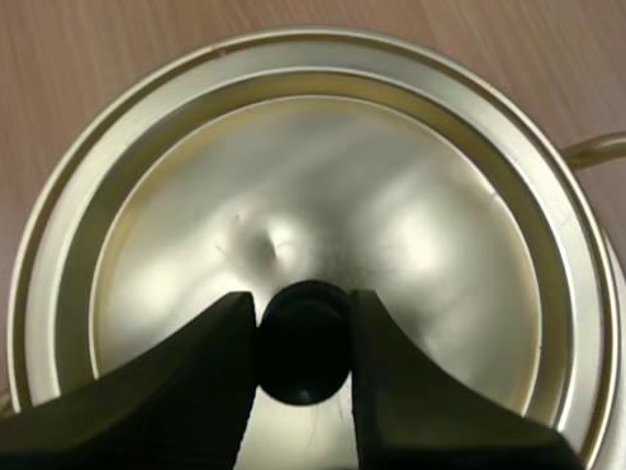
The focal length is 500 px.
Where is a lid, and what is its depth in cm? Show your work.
Position in the image: (280, 158)
Endpoints: (37, 206), (605, 255)
Apparent size = sqrt((605 - 37)^2 + (255 - 206)^2) = 570 px
True size: about 16.3 cm
Depth = focal length * true size / apparent size = 500 * 16.3 / 570 = 14.3 cm
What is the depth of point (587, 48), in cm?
21.9
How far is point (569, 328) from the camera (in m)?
0.14
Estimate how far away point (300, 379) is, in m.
0.12
